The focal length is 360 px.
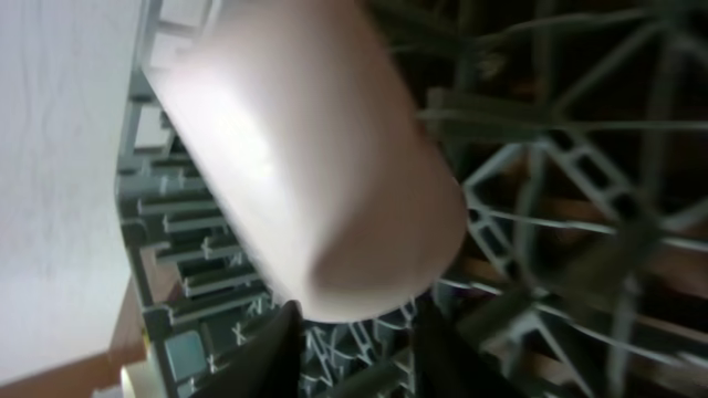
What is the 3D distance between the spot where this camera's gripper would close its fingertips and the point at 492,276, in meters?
0.107

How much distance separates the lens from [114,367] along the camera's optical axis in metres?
1.086

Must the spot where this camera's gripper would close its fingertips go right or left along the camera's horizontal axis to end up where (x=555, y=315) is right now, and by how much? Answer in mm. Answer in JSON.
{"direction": "right", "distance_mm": 90}

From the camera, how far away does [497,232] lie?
17.0 cm

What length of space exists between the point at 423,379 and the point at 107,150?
0.548m

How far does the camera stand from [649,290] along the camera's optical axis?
0.436 feet

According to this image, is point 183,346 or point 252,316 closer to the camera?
point 183,346

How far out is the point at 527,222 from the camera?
0.527 ft

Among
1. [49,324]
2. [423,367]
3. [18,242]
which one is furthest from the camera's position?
[49,324]

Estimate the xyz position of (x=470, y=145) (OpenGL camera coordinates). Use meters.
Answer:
(0.058, 0.025, -0.174)

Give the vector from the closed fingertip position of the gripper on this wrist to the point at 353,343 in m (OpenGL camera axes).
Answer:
(0.002, -0.060, -0.139)

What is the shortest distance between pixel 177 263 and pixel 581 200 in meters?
0.338

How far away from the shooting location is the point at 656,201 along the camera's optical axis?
0.128m

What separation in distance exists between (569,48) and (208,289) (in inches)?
13.21

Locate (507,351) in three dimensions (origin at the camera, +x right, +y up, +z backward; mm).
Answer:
(76, -75, -174)

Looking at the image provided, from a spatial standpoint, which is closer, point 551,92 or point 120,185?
point 551,92

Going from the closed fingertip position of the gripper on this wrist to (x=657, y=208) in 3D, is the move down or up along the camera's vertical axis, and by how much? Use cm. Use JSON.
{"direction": "up", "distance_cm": 3.1}

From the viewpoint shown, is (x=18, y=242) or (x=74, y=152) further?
(x=18, y=242)

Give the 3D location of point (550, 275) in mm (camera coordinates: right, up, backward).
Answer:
(87, -34, -156)

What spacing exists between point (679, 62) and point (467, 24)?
0.085 meters

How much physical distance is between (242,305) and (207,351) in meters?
0.051

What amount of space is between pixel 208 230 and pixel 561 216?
1.093ft

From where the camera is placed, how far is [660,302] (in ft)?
0.430

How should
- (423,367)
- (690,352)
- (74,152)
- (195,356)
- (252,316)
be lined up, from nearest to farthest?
(423,367) < (690,352) < (195,356) < (252,316) < (74,152)

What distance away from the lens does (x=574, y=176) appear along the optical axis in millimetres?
145

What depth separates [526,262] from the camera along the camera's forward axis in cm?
16.1

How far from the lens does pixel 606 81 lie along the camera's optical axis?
135 mm
